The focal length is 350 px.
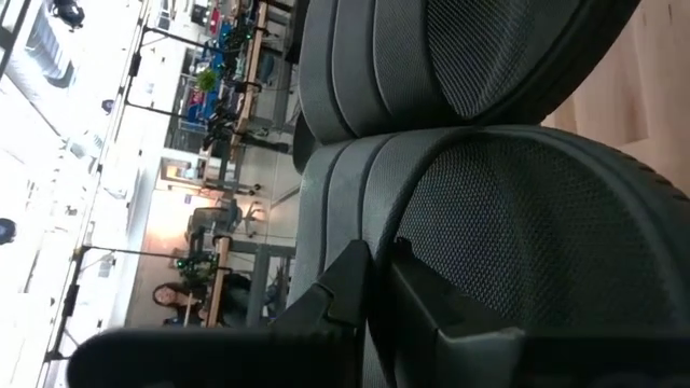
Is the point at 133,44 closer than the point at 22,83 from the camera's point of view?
No

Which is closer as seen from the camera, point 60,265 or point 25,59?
point 25,59

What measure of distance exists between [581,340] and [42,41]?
4.139 metres

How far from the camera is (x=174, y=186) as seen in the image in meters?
3.601

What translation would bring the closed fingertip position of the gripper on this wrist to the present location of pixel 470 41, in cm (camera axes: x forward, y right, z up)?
(1.9, 3.6, 7.7)

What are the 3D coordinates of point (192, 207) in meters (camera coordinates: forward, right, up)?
(3.559, -1.585, -0.107)

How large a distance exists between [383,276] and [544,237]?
4.9 centimetres

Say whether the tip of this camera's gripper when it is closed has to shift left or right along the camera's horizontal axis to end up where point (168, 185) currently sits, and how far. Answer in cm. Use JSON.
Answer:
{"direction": "left", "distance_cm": 185.2}

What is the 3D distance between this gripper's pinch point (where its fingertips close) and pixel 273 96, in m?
3.500

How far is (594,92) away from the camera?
0.862ft

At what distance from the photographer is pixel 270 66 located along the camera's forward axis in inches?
134.51

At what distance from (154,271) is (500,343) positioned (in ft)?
12.832

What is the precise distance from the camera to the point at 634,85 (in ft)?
0.781

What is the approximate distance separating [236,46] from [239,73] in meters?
0.279

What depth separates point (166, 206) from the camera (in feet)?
11.440

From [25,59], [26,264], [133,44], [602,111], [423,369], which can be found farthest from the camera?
[133,44]

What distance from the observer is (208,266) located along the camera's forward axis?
121.18 inches

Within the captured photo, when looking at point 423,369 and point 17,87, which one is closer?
point 423,369

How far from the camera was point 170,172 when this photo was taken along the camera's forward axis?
141.66 inches

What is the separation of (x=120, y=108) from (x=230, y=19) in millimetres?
1423

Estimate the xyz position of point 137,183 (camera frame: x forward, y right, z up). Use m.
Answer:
(3.494, -2.116, 0.133)

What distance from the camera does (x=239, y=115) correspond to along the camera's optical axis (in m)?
3.118

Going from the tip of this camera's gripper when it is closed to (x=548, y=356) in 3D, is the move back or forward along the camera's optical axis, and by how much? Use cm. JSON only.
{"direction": "back", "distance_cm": 7.6}

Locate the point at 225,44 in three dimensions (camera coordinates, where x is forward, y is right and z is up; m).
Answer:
(3.316, -1.162, 1.456)

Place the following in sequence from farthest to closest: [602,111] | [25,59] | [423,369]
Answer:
[25,59] → [602,111] → [423,369]

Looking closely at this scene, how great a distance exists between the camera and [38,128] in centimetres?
311.8

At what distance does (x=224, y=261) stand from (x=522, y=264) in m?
2.866
